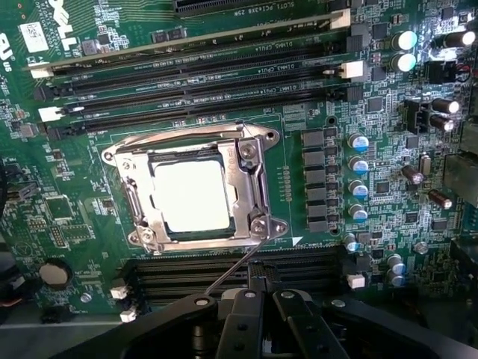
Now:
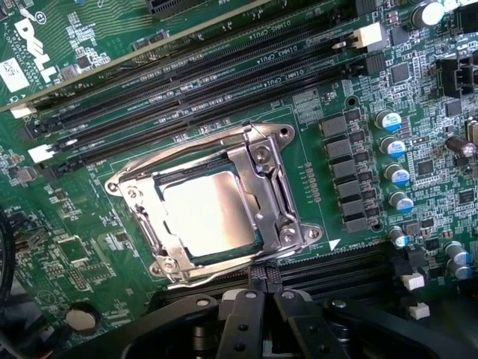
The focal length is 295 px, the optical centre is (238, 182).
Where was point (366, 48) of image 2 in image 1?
[350, 79]
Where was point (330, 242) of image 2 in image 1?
[293, 238]
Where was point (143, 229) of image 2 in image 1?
[130, 200]
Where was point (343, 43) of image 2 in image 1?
[332, 71]
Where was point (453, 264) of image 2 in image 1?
[391, 273]
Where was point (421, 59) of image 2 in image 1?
[393, 96]
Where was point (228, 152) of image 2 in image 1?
[219, 144]
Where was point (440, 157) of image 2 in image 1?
[395, 181]
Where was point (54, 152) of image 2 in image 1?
[61, 115]
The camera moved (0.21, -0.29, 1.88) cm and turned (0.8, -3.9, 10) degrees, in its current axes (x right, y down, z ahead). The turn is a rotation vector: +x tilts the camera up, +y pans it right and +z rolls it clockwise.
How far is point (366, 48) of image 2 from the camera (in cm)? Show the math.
In image 1: (350, 79)
Lens distortion: small
Without the rotation = (350, 79) rotated by (-0.8, 3.9, -10) degrees = (353, 61)
Parallax in x = 353 − 366 = -13 px
Pixels from centre = 353 − 238 = 115 px
Depth = (focal length × move right − pixels from centre × move ahead) ÷ parallax = (295 × 0.21 − 115 × 1.88) ÷ (-13) = (61.95 − 216.2) ÷ (-13) = -154.25 ÷ (-13) = 11.9 cm
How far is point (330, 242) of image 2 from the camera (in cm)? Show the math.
In image 1: (293, 238)
Lens distortion: small
Without the rotation = (293, 238) rotated by (-0.8, 3.9, -10) degrees = (324, 231)
Parallax in y = 231 − 242 = -11 px
Pixels from centre = 231 − 182 = 49 px
Depth = (focal length × move down − pixels from centre × move ahead) ÷ parallax = (295 × (-0.29) − 49 × 1.88) ÷ (-11) = (-85.55 − 92.12) ÷ (-11) = -177.67 ÷ (-11) = 16.2 cm
